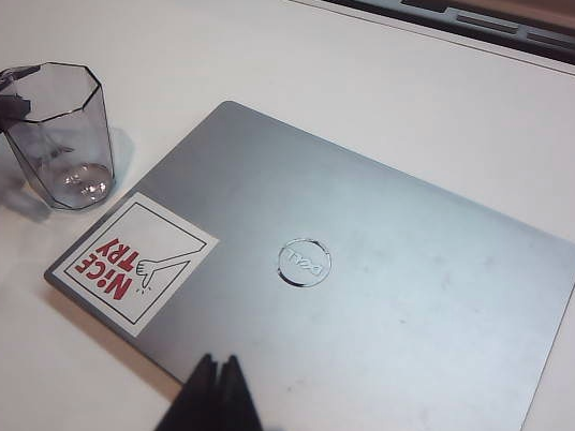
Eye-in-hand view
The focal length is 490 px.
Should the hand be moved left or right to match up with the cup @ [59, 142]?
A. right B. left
B

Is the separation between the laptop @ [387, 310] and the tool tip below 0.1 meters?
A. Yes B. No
B

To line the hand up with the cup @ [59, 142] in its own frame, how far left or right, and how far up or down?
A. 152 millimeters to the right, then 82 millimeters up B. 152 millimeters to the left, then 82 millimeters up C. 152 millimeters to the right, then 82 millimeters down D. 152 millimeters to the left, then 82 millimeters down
D

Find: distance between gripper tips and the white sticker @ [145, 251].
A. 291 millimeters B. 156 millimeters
A

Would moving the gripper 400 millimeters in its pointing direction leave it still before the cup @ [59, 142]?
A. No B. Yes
A

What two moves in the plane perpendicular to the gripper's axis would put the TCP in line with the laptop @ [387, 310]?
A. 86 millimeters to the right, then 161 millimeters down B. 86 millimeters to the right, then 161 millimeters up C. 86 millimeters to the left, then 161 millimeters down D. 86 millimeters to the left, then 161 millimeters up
A

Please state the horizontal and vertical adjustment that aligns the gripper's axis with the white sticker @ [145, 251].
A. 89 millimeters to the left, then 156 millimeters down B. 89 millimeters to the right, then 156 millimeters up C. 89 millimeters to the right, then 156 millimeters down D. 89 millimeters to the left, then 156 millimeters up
A

